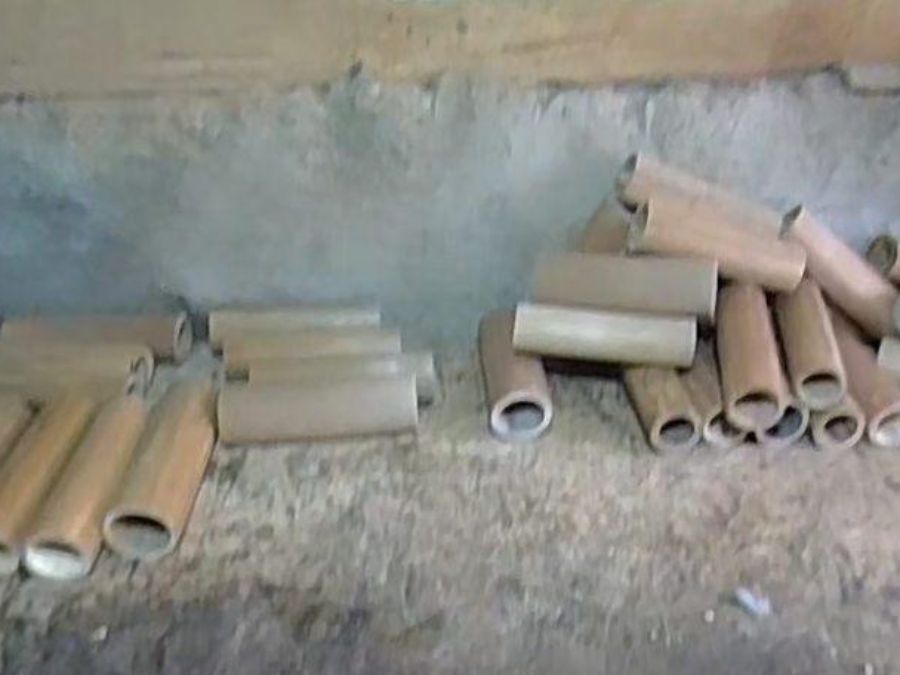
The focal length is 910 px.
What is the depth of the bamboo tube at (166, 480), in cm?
81.1
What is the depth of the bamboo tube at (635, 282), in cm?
92.3
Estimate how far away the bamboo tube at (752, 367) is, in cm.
89.3
